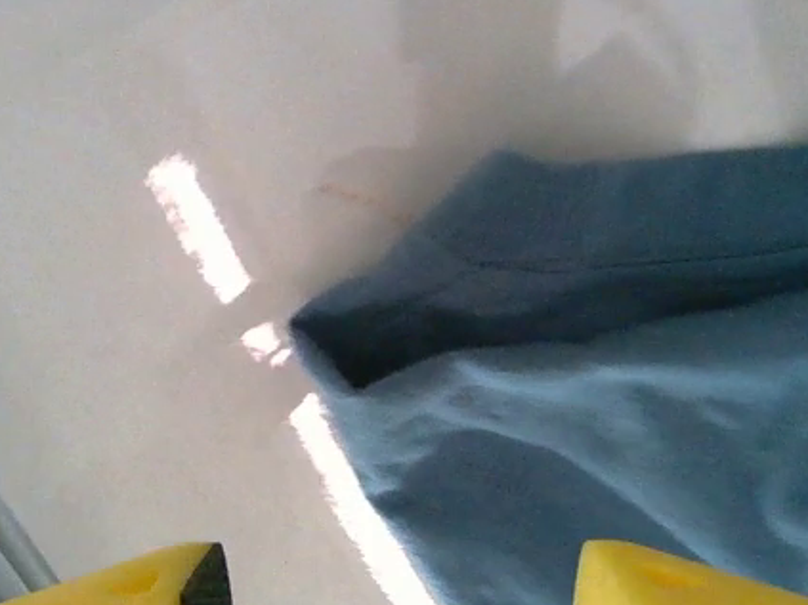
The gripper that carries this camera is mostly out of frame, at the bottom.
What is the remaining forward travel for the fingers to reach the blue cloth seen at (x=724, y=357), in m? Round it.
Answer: 0.05 m
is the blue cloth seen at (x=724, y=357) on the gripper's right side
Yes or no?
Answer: yes
